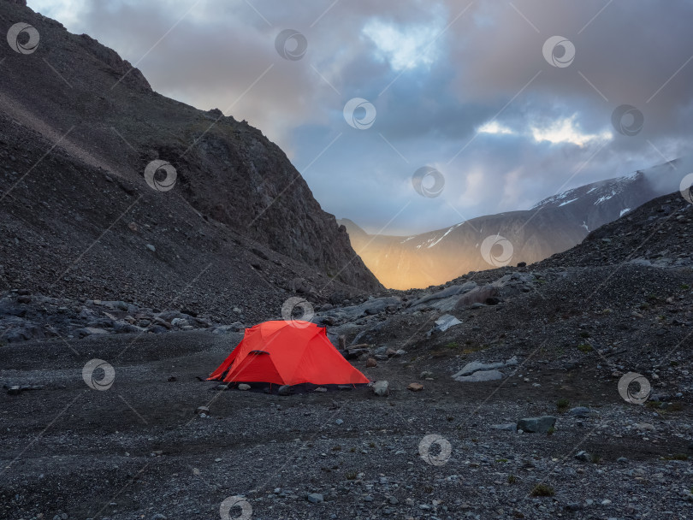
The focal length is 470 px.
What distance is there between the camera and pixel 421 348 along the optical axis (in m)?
18.6

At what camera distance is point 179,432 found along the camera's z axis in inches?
364

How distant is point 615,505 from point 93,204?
35936 mm

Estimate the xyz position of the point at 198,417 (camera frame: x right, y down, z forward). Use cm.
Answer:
(-319, 341, 1018)

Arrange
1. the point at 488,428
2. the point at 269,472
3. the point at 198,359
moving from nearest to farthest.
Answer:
the point at 269,472
the point at 488,428
the point at 198,359

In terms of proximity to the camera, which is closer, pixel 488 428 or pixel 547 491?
pixel 547 491

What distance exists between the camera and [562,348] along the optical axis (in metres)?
14.6

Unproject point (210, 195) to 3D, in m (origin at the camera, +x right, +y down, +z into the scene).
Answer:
(-15.03, -7.12, 51.91)

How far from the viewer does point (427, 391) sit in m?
13.2

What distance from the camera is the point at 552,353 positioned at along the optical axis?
47.4ft

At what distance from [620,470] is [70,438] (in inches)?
364

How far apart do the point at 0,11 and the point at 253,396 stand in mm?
61567

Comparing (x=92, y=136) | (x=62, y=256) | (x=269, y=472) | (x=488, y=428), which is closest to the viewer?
(x=269, y=472)

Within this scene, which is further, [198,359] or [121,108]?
[121,108]

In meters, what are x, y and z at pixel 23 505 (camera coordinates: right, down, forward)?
(-4.11, 3.12, 6.00)

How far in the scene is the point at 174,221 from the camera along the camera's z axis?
4034 centimetres

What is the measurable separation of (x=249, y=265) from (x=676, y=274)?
33674mm

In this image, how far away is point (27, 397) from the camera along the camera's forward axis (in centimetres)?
1119

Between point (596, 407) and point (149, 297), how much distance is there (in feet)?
79.1

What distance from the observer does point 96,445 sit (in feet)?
27.6

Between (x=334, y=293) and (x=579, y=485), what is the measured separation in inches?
1554

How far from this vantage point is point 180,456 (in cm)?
797

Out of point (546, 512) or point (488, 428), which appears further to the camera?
point (488, 428)
